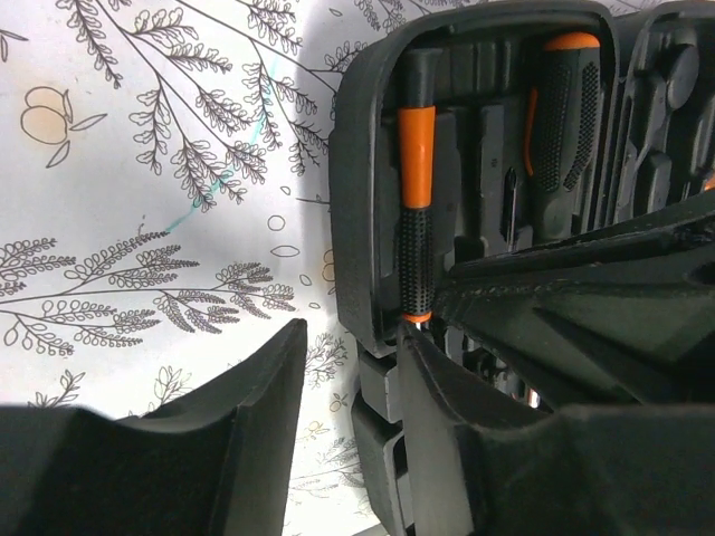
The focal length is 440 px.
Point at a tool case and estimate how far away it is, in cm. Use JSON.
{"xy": [654, 161], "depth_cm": 27.6}
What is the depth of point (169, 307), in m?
0.137
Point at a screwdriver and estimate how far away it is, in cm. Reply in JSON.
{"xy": [562, 120], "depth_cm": 18.0}
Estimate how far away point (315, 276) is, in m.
0.166
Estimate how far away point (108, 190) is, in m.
0.118
